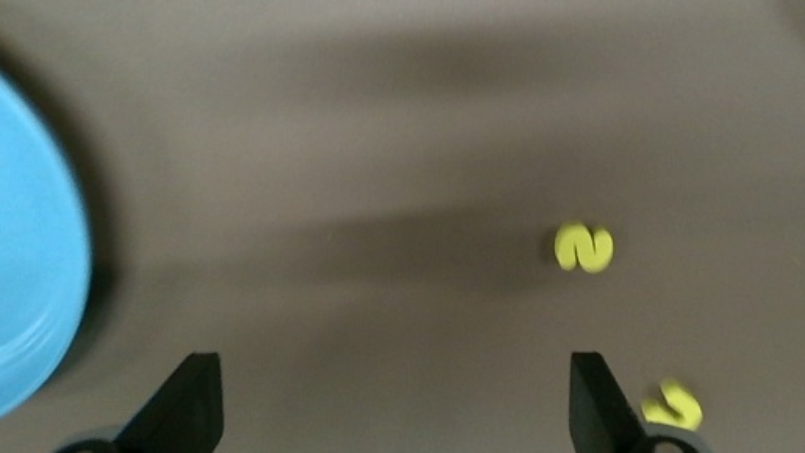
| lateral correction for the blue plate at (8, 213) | Left |
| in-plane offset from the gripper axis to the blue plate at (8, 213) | Left by 17.1 cm, up by 2.2 cm |
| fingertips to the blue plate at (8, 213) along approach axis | 9.3 cm |
